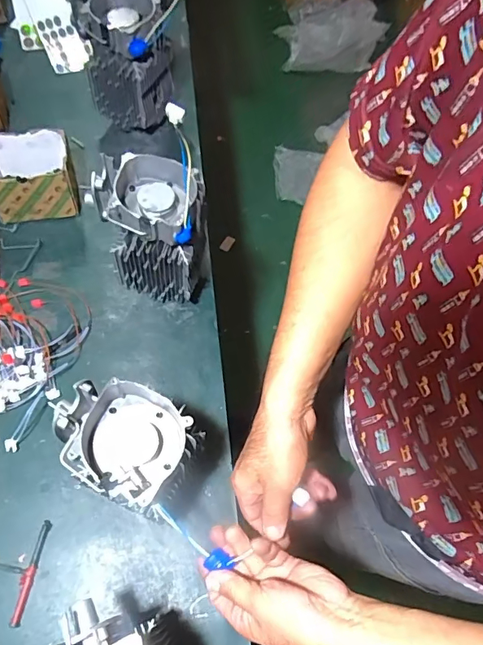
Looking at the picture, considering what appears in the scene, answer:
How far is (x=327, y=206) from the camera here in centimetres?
38.7

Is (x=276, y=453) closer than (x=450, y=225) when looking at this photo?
No

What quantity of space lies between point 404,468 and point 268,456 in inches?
4.51

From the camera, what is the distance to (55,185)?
2.540 ft

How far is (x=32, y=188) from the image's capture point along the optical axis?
75.9 cm

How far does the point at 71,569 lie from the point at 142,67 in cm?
81.3

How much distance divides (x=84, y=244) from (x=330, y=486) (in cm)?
60.8

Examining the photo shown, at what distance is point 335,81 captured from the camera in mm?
2288

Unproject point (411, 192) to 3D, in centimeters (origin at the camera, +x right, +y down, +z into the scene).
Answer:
(11.1, -8.2, 32.1)

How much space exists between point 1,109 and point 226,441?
2.427 feet

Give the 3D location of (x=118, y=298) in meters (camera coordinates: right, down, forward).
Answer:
(-0.212, -0.034, 0.771)

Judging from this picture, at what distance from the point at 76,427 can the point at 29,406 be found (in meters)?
0.235

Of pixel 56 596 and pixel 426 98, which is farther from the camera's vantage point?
pixel 56 596

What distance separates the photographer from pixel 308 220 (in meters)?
0.399

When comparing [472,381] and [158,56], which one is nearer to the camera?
[472,381]

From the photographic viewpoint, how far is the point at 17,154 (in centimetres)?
82.0

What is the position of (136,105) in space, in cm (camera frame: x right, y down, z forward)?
(-19.7, -38.7, 87.9)

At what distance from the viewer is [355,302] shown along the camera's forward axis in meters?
0.406

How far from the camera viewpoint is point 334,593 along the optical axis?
377 mm

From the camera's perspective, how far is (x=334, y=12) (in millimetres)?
2425

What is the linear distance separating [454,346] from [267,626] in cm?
28.6

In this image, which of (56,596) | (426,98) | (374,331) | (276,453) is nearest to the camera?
(426,98)

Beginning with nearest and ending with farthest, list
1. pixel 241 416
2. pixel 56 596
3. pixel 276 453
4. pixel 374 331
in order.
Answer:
pixel 374 331 → pixel 276 453 → pixel 56 596 → pixel 241 416
